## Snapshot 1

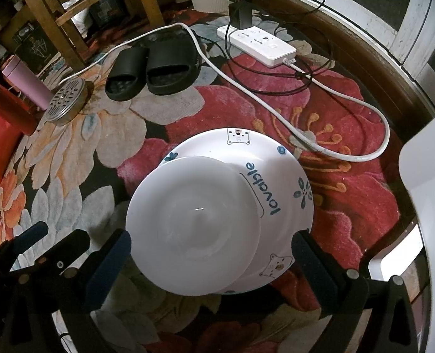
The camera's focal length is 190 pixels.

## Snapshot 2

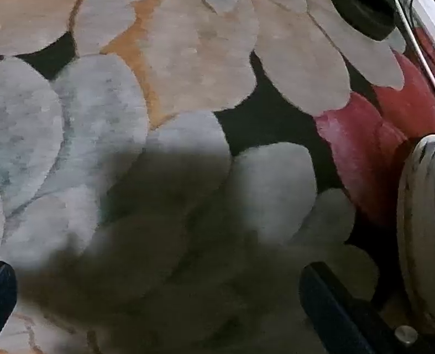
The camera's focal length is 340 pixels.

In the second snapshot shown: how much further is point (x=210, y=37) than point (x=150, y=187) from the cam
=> Roughly 2.0 inches farther from the camera.
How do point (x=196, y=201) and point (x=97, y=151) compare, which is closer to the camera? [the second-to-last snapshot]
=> That would be point (x=196, y=201).
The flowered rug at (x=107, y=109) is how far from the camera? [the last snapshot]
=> 8.3 inches or so.
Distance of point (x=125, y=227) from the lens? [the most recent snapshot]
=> The depth is 7.7 inches.
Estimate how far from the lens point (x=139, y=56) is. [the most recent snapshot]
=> Roughly 9.0 inches from the viewpoint.
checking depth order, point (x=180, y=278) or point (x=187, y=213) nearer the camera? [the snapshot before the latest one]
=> The closer one is point (x=180, y=278).
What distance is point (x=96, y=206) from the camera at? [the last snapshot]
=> Approximately 7.6 inches.
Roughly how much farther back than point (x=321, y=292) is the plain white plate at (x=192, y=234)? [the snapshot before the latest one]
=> The plain white plate at (x=192, y=234) is farther by 3.9 inches.
